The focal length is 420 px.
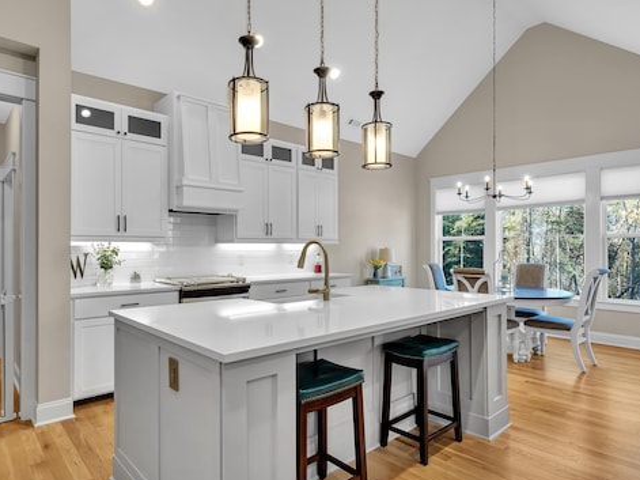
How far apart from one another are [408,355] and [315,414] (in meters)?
0.63

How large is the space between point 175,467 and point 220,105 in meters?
3.52

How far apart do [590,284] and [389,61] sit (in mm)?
3499

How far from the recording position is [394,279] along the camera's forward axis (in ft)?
21.2

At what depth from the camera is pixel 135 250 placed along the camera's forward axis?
4125 mm

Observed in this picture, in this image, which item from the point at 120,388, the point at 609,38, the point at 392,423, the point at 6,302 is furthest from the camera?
the point at 609,38

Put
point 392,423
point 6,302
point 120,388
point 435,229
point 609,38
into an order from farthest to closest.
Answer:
point 435,229, point 609,38, point 6,302, point 392,423, point 120,388

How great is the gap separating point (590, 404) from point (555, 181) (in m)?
3.49

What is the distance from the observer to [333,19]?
467 cm

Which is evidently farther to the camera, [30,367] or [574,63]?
[574,63]

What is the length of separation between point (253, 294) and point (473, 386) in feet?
7.65

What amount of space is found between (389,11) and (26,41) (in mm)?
3698

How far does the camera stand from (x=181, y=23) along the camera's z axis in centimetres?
393

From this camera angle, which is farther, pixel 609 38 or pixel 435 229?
pixel 435 229

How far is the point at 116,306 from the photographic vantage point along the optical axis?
3.41m

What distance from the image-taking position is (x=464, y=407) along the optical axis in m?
2.96

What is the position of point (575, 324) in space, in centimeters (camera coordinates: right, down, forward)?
(256, 85, 443)

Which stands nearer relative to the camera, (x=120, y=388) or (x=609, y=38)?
(x=120, y=388)

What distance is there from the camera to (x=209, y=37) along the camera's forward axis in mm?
4157

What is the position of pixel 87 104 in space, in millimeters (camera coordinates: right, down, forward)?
(-2001, -1167, 3492)

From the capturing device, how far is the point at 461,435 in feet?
9.23

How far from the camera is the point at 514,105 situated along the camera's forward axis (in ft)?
21.1

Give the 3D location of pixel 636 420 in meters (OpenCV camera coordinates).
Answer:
(2.29, 1.31, 3.21)
